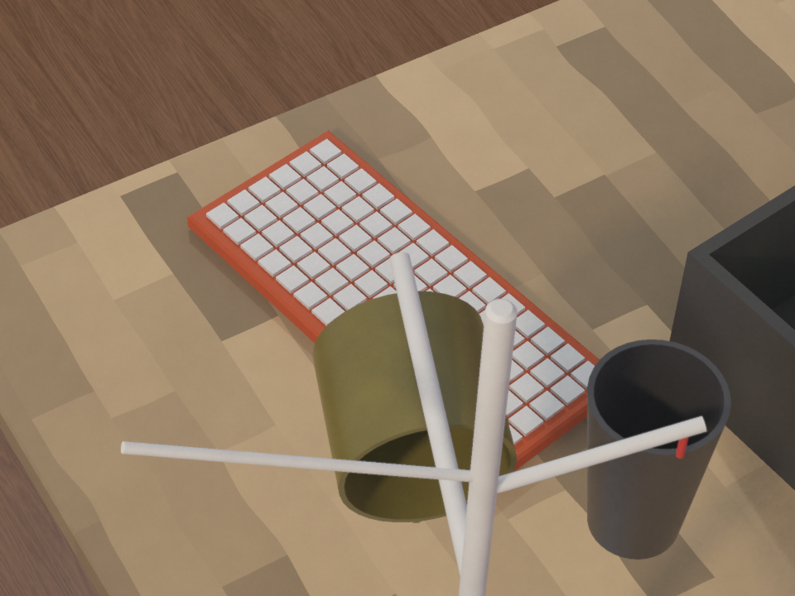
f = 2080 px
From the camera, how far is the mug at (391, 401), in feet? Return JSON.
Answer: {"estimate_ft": 3.4}
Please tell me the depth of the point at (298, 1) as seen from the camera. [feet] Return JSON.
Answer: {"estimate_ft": 8.2}
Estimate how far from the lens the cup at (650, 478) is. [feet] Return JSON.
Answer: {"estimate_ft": 3.1}
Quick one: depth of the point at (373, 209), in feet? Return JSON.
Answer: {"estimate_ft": 4.8}
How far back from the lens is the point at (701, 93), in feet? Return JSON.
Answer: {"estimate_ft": 5.1}
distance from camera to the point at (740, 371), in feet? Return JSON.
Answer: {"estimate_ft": 4.3}
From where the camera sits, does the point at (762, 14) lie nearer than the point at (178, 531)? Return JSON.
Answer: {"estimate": false}
